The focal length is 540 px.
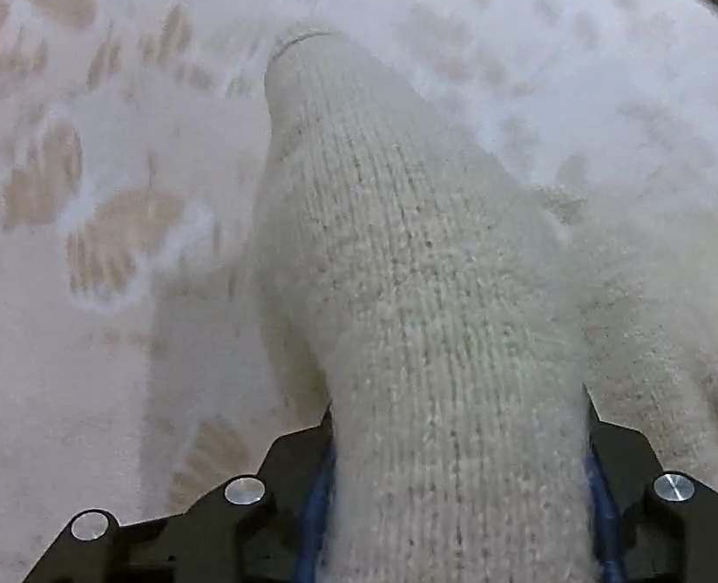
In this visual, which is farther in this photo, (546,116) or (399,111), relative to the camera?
(546,116)

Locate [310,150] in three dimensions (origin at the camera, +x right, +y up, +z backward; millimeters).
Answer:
(-13, 36, -136)

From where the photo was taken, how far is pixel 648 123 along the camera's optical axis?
0.476 meters

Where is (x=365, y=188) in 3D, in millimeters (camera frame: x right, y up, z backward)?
(1, 24, -123)

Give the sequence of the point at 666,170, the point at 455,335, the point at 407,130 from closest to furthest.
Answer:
the point at 455,335 → the point at 407,130 → the point at 666,170

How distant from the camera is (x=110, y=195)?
0.806 ft

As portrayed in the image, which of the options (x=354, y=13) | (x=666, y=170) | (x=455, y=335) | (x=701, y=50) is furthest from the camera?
(x=701, y=50)

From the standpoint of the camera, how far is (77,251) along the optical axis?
22.8 centimetres

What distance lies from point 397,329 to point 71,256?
7.52 inches

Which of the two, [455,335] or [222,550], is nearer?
[222,550]

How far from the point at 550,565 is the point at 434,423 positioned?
0.030 m

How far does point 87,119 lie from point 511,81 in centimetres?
32.7

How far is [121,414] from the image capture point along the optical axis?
0.205m

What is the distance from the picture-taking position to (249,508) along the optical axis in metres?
0.080

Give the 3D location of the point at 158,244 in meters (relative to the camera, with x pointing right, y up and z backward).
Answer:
(-0.097, 0.021, -0.244)

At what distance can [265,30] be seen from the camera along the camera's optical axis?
33.9cm

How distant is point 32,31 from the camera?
27.1 cm

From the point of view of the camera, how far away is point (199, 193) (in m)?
0.264

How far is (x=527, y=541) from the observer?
7.4cm

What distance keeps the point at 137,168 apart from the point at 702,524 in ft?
0.900

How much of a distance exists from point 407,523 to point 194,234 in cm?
20.4

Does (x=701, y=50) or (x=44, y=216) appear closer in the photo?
(x=44, y=216)

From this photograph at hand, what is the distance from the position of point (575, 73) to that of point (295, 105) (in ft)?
1.361
